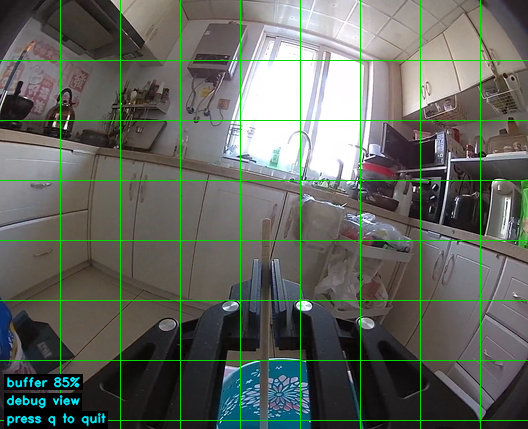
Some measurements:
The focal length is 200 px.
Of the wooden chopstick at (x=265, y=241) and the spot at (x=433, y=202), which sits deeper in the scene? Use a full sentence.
Between the spot at (x=433, y=202) and the wooden chopstick at (x=265, y=241), the one that lies farther from the camera is the spot at (x=433, y=202).
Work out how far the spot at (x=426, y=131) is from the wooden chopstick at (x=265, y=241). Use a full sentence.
The vector from the spot at (x=426, y=131) to the wooden chopstick at (x=265, y=241) has a length of 193.6 centimetres.
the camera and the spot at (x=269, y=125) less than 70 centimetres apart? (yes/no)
No
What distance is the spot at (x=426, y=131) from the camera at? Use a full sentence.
From the lens, the spot at (x=426, y=131) is about 121.8 centimetres away.
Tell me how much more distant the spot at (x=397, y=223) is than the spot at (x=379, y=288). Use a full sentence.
Measured from the camera, the spot at (x=397, y=223) sits behind the spot at (x=379, y=288) by 13.2 centimetres.
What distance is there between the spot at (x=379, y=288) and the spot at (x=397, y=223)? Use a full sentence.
The real-world distance between the spot at (x=379, y=288) and the spot at (x=397, y=223) is approximately 38.1 centimetres.
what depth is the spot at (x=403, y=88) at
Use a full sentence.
The distance between the lens and the spot at (x=403, y=88) is 128.2 centimetres.
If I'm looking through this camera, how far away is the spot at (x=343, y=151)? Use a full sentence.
The distance between the lens and the spot at (x=343, y=151) is 151.9 centimetres.
